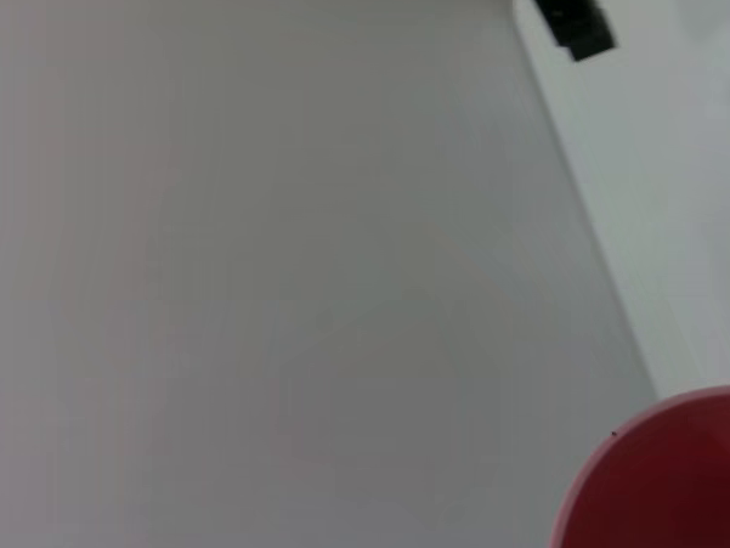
What's the straight distance from pixel <394, 518> over to pixel <556, 190> in mm? A rough figure will do. Spell it out.
=> Two hundred eighty-five millimetres.
depth from camera for pixel <488, 55>
Report lengths in mm. A rough figure will do. Spell it out.
=> Six hundred forty-one millimetres.
Checking: how far is pixel <266, 315> from pixel <429, 468> in mm? A rough figure will do. Spell it out.
=> One hundred forty millimetres.
Give the 3D distance separating pixel <169, 29> and pixel <488, 55>. Report lengths in mm. A rough figure will do. Spell it out.
=> Two hundred sixty-five millimetres.
Of the two, pixel <556, 190> and pixel <4, 304>, which one is farther back?
=> Pixel <556, 190>.
Is pixel <169, 29> or pixel <266, 315> the nearer one?
=> Pixel <266, 315>.
